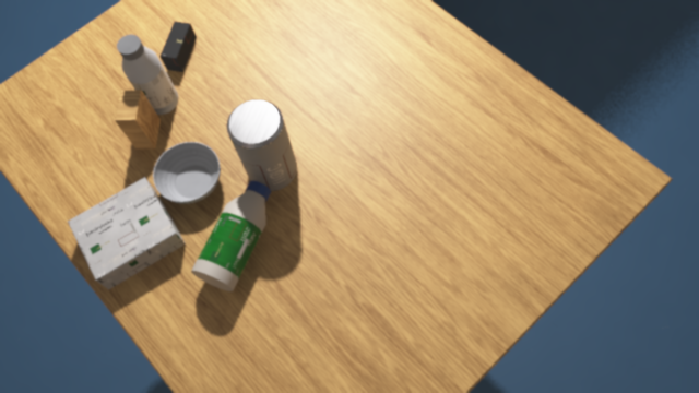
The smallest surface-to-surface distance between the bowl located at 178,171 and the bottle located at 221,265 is 3.1 centimetres.
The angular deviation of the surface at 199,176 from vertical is 90 deg.
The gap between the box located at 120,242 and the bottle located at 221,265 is 3.7 centimetres.
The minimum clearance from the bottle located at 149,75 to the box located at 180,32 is 2.7 centimetres.
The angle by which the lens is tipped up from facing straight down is 25 deg.
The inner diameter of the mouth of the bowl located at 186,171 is 8.4 centimetres.
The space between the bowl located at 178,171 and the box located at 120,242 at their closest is 0.5 centimetres.
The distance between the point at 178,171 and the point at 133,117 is 9.2 centimetres.
